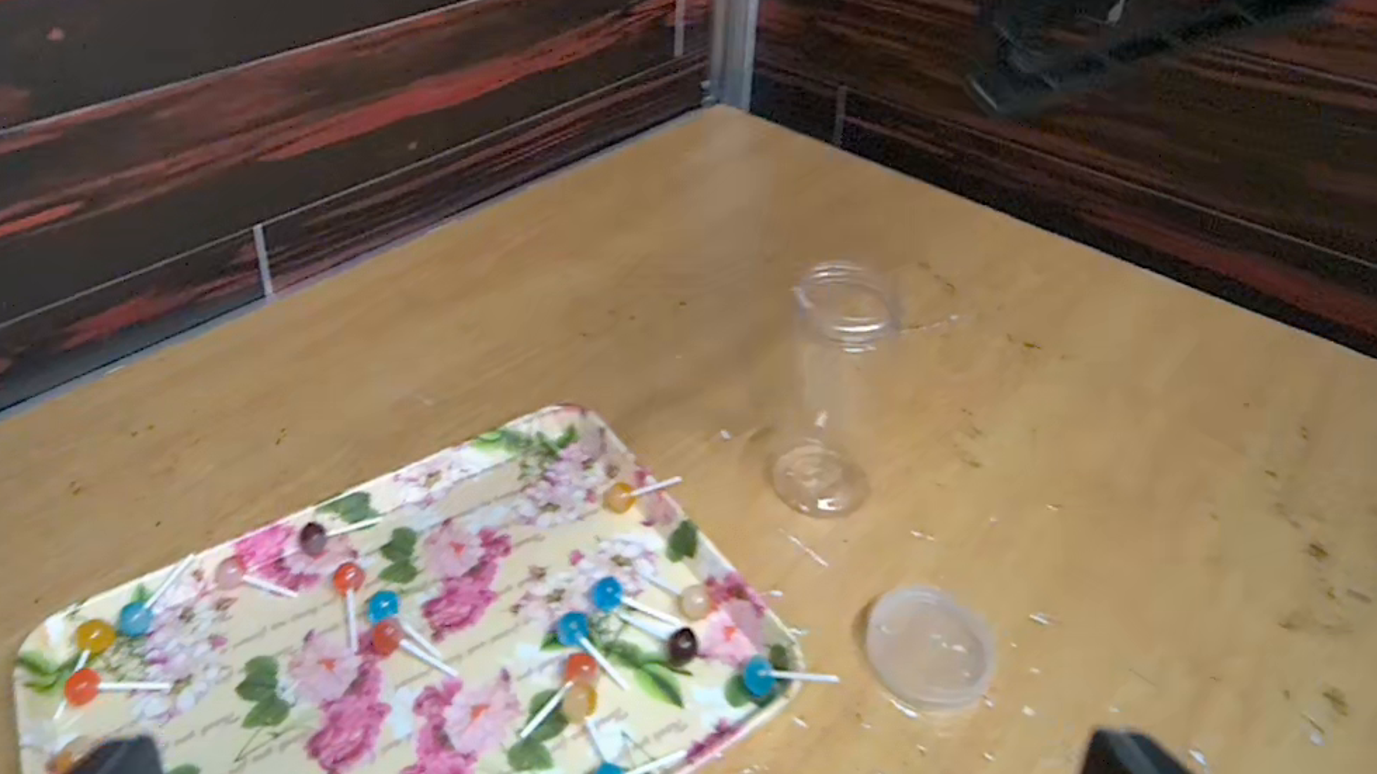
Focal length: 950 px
Tapping the lid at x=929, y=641 on its left edge sends it which way, toward the centre or away from the centre of the image?
Answer:
away from the centre
If the robot grabbed at the view's centre and missed the lid, on which side of the lid did that attempt land, left or right?
Answer:
left
To slide the flowered tray at x=349, y=763 to the nearest side edge of the photo, which way should it move, left or right?
Answer:
left
Is the flowered tray at x=349, y=763's pixel x-coordinate greater than half the image width?
Answer:
no
